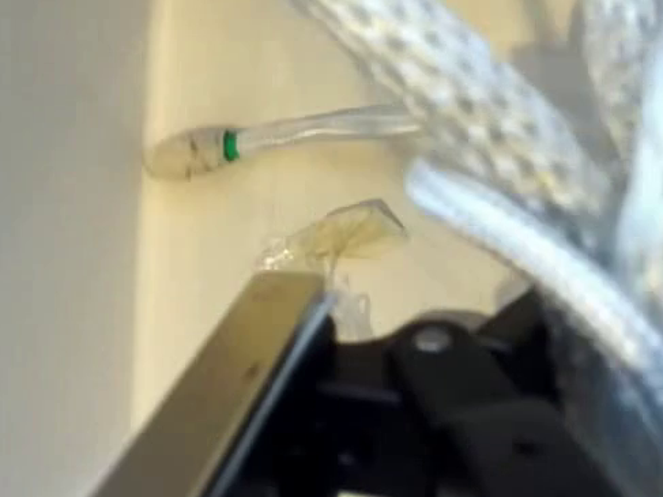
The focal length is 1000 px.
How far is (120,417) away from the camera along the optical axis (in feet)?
1.230

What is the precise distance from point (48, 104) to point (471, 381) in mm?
205

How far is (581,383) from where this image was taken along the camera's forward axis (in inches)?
5.36

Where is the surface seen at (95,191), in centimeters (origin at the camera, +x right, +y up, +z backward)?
(-7.2, 1.8, -32.0)

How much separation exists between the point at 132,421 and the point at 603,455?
0.269m

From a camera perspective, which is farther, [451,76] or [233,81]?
[233,81]

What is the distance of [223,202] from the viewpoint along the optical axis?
32.7 cm

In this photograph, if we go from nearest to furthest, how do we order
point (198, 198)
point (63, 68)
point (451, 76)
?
point (451, 76) < point (63, 68) < point (198, 198)

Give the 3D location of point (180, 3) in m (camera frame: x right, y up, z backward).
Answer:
(-0.046, 0.075, -0.309)

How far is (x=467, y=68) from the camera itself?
0.135m

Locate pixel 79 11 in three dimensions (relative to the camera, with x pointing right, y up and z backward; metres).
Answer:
(-0.070, 0.067, -0.288)

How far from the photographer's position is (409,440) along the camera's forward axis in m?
0.118

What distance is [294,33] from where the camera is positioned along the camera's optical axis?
29.7cm

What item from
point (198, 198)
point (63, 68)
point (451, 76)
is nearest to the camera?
point (451, 76)

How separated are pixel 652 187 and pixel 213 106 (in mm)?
205

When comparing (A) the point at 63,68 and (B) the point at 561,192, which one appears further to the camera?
(A) the point at 63,68

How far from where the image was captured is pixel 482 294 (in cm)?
29.8

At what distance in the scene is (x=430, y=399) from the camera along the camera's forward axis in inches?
4.42

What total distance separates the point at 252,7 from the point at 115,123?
0.058 metres

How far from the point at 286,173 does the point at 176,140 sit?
3.9 cm

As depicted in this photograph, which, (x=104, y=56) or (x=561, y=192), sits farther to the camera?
(x=104, y=56)

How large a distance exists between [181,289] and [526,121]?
0.740ft

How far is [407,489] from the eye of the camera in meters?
0.122
